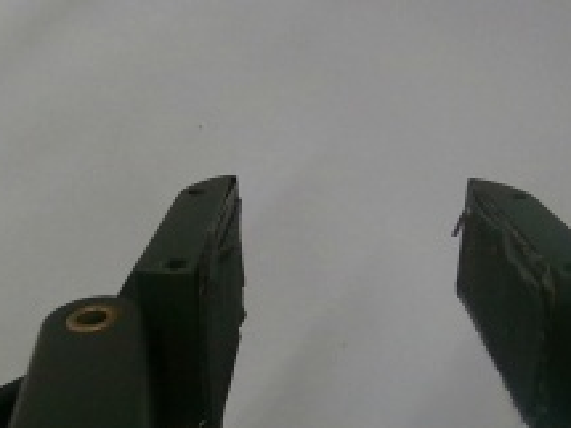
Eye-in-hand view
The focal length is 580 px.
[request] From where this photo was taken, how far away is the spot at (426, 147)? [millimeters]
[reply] 196 mm.
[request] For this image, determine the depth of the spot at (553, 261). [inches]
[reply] 3.1 in.
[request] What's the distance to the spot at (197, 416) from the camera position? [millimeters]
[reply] 83 mm.
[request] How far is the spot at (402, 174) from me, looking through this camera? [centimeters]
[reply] 19.2 cm.
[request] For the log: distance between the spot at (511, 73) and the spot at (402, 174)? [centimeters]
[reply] 6.1 cm.
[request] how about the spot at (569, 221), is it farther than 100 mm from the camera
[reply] Yep.
